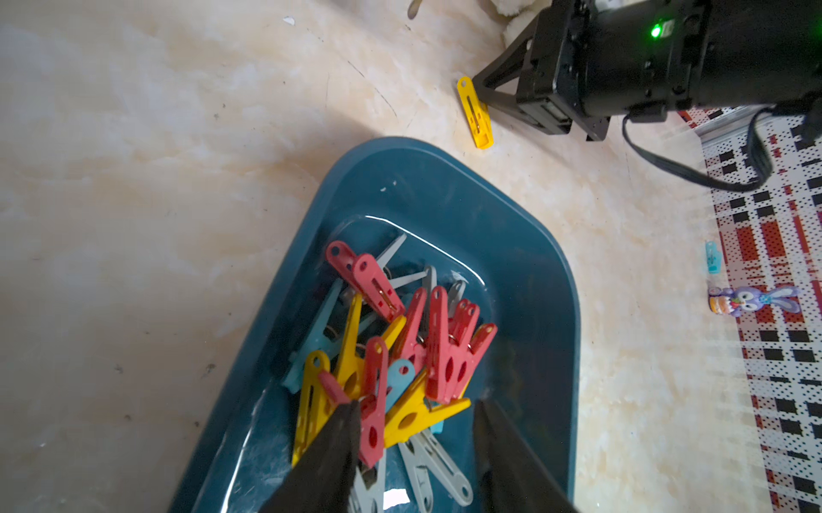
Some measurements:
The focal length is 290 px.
If both were identical tools, which would look larger to this wrist camera, the red peg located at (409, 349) or the yellow clothespin located at (475, 109)?
the red peg
Towing the red peg and the yellow clothespin located at (475, 109) away from the lens together, is the yellow clothespin located at (475, 109) the trailing one?
no
